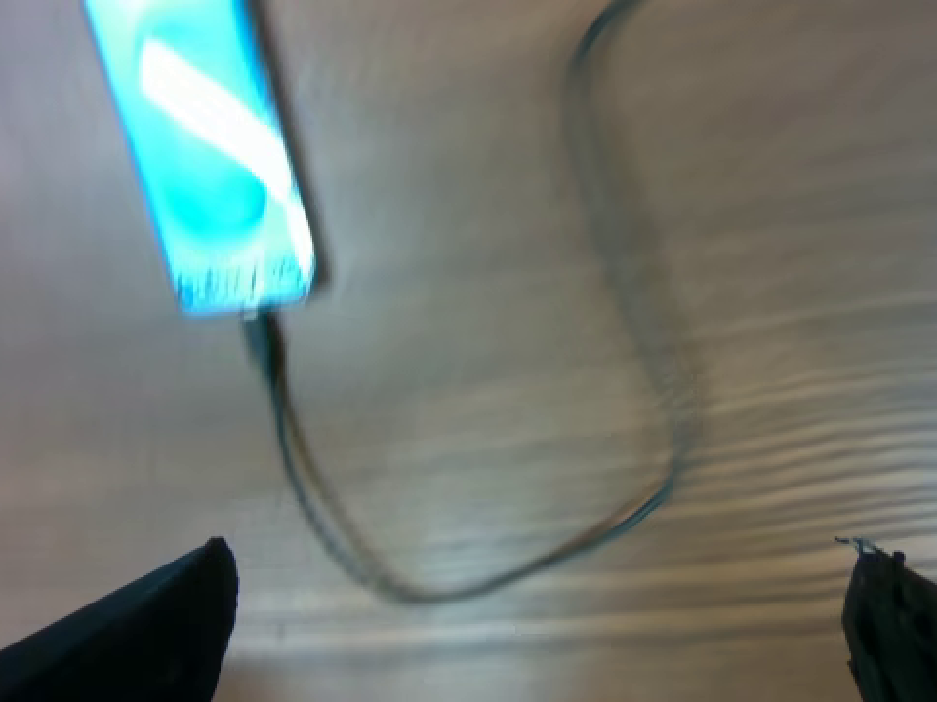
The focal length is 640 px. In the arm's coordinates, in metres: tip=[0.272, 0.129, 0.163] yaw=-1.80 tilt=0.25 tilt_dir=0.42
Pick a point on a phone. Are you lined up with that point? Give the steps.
Phone: at (178, 45)
Where the gripper would land: (607, 339)
Offset right in the image ≈ -0.175 m
Offset up in the image ≈ 0.115 m
Image right, in the arm's axes = (cos(yaw), sin(yaw)) = (cos(-1.80), sin(-1.80)) = (-0.227, -0.974)
Image up, in the arm's axes = (-sin(yaw), cos(yaw)) = (0.974, -0.227)
Move = offset right · image right + offset up · image up = -0.175 · (-0.227, -0.974) + 0.115 · (0.974, -0.227) = (0.152, 0.144) m
New position = tip + move = (0.272, 0.129) + (0.152, 0.144) = (0.424, 0.273) m
Distance to move = √(0.152² + 0.144²) = 0.209 m
Lined up (within 0.02 m)? 0.209 ≥ 0.02, so no
